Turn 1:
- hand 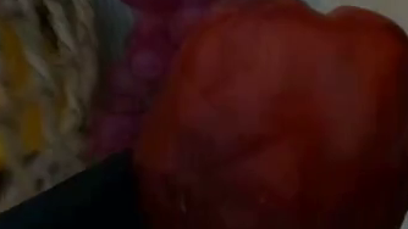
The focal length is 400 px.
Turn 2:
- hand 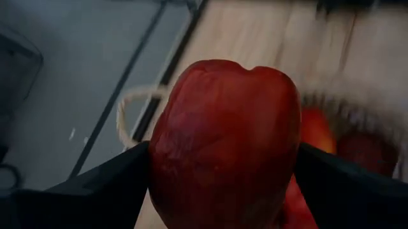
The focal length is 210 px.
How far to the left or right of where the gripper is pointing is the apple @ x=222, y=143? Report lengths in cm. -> left by 0.4
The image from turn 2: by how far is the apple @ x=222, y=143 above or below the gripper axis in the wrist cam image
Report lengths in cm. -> up by 2.0
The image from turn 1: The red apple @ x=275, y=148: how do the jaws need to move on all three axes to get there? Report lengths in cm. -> left by 0.3, up by 2.0, back by 2.6
